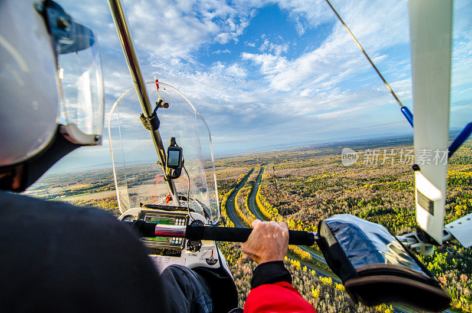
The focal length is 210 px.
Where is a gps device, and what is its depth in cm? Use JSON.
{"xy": [174, 160], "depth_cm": 80.4}
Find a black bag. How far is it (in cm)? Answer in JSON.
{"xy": [377, 265], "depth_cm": 38.9}
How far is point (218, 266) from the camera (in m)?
0.668
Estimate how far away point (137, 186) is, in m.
0.890
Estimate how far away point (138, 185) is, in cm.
89.4
